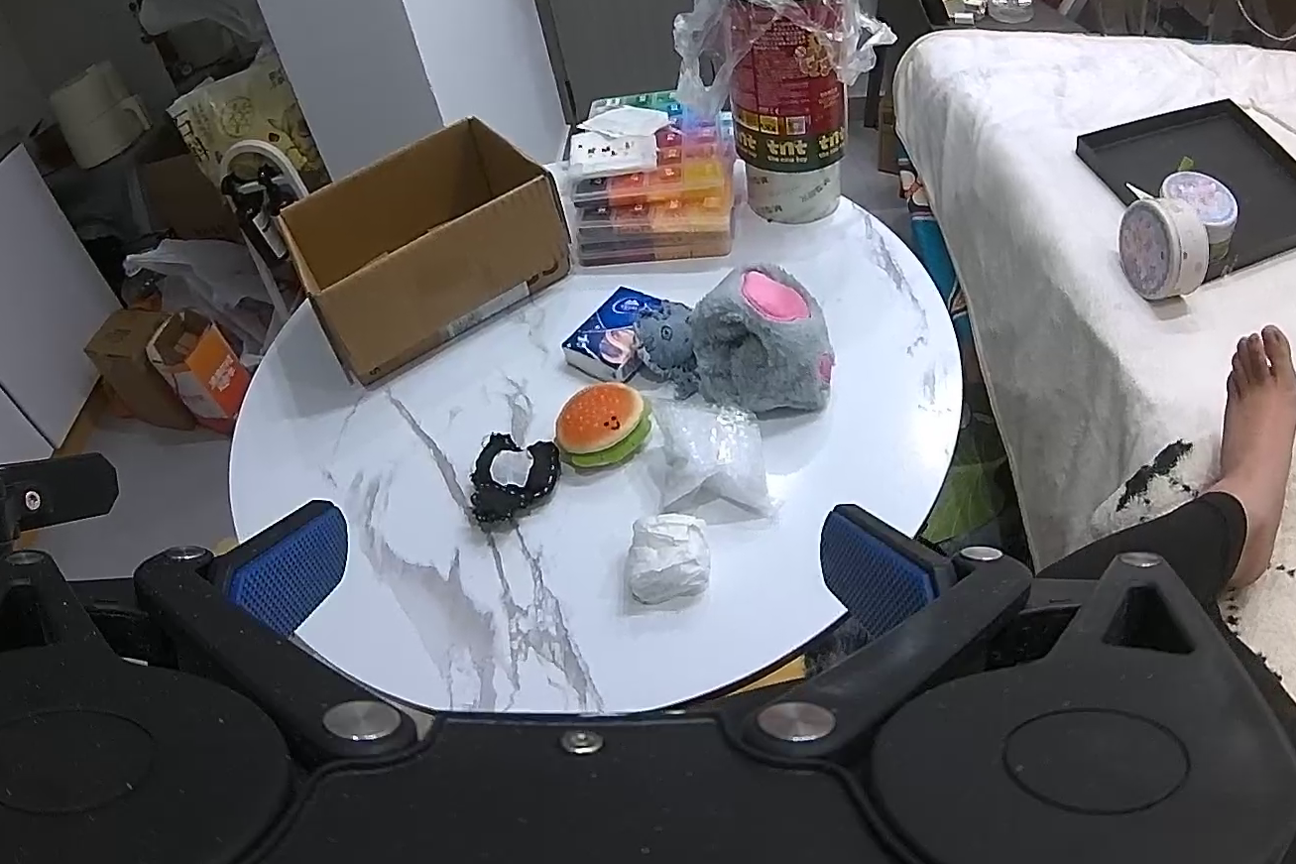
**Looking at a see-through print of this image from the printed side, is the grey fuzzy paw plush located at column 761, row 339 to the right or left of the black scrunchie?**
Right.

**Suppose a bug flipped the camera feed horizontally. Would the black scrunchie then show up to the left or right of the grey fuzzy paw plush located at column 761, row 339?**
Right.

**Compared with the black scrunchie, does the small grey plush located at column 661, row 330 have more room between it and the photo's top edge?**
No.

